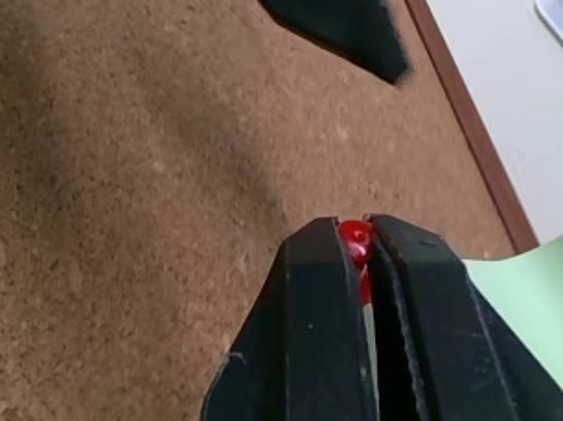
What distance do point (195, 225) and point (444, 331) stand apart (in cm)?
13.5

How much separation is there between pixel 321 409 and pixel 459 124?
29.2 cm

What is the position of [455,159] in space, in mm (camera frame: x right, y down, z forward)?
(76, -23, 315)

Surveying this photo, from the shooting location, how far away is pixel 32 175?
0.176 meters

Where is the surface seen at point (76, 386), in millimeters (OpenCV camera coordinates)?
(-43, 37, 154)

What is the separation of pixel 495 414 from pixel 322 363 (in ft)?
0.051

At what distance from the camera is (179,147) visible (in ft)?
0.697

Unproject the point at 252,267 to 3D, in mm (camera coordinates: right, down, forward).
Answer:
(-8, 16, 204)

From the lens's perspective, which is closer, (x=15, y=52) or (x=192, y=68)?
(x=15, y=52)

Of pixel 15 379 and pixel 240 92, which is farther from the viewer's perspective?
pixel 240 92

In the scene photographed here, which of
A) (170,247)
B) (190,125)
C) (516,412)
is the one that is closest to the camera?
(516,412)

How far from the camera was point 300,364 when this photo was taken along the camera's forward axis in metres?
0.066

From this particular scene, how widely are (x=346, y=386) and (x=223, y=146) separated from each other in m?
0.167

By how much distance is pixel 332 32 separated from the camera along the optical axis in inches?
5.84

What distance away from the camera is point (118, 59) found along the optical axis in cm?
21.8

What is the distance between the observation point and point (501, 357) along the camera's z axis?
7.0cm

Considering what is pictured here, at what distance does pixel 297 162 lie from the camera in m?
0.243

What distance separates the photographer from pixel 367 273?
0.090 m

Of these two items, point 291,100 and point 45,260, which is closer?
point 45,260

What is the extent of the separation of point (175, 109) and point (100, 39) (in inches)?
1.23

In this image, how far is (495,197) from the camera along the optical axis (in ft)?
1.033

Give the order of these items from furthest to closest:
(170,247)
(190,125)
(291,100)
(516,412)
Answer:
1. (291,100)
2. (190,125)
3. (170,247)
4. (516,412)

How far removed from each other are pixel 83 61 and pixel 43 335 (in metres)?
0.088
